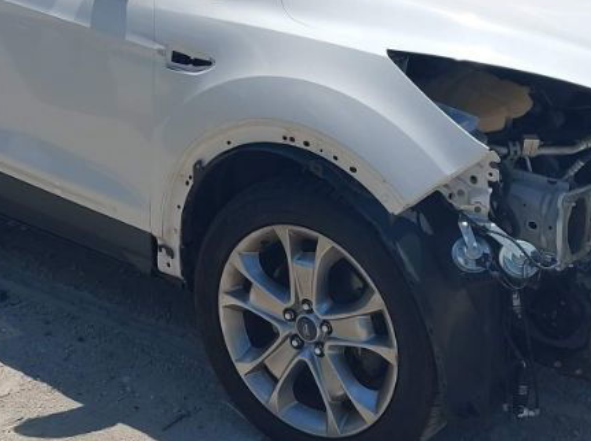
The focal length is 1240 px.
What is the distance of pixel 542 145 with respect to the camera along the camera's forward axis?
3517mm

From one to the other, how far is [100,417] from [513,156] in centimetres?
158

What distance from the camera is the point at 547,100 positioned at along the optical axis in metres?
3.62

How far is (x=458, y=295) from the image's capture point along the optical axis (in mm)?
3350

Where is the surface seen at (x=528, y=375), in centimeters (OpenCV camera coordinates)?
(65, 43, 354)

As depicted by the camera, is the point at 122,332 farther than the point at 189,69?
Yes

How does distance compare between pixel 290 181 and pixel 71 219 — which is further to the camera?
pixel 71 219

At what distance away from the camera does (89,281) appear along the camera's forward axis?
5.07 metres

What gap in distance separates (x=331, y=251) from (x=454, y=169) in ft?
1.57

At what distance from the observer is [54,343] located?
4568 millimetres

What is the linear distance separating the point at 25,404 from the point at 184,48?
1335mm

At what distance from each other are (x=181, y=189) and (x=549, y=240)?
114cm

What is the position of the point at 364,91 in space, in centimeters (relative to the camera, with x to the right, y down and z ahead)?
(19, -35, 334)

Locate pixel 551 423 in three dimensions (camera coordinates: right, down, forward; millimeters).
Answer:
(809, 637, 4036)

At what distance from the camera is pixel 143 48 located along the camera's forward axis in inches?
150

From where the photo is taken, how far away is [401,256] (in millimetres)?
3311

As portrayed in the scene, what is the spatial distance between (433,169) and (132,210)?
47.3 inches

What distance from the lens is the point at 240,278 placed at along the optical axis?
3.77 m

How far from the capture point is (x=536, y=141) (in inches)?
137

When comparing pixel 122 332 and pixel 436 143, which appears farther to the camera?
pixel 122 332

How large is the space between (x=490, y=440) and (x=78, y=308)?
1.72 m
